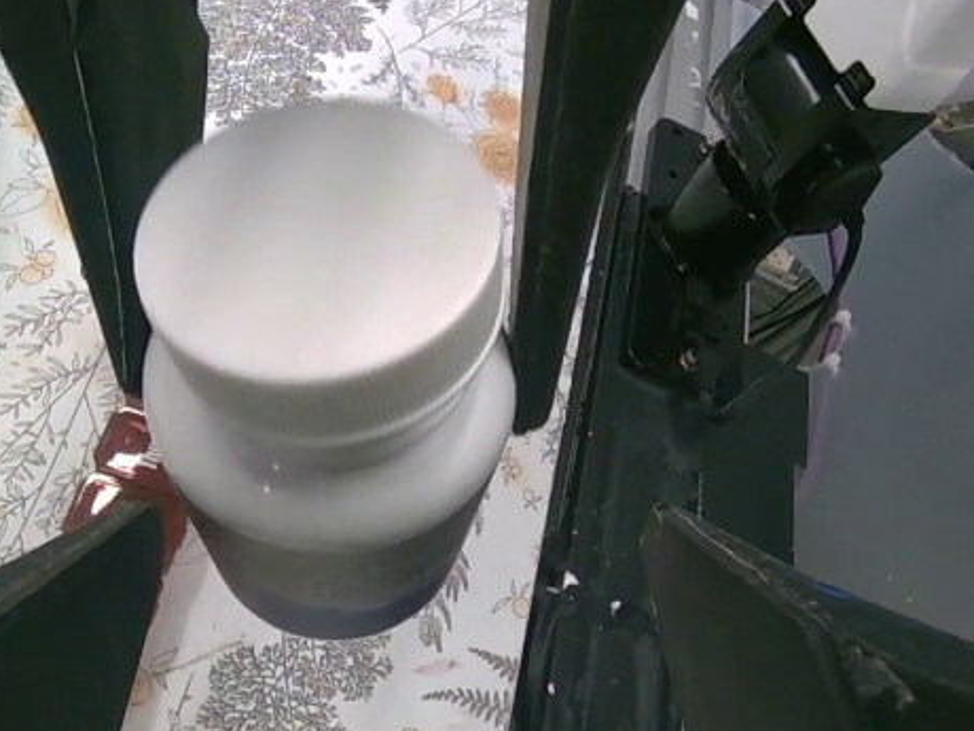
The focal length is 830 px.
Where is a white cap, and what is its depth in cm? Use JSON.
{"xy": [322, 244], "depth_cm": 8.5}
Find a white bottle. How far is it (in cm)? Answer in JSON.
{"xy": [331, 393], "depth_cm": 7.9}
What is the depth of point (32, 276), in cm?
34.6
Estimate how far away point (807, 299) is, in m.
0.50
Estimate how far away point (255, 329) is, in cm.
8.1
